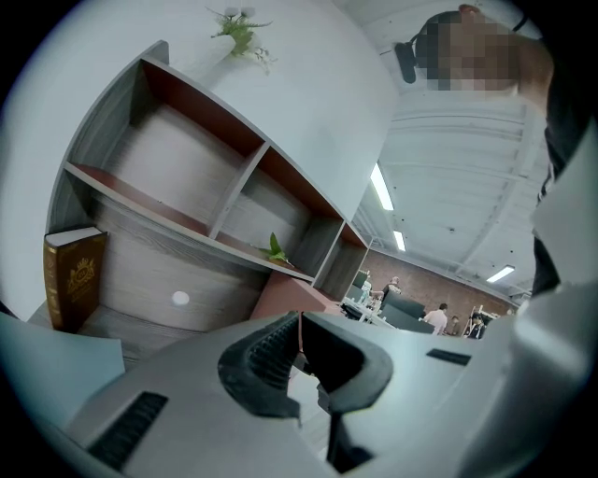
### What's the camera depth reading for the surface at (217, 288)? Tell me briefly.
Approximately 37.7 centimeters.

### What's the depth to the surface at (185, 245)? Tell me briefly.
Estimated at 29.8 centimeters.

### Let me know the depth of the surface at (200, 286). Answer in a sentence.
The depth is 34.4 centimeters.

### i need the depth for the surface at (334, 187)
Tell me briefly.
Approximately 55.7 centimeters.

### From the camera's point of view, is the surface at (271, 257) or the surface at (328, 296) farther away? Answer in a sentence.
The surface at (328, 296) is the farther one.

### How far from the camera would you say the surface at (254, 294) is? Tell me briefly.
About 46.2 centimeters from the camera.

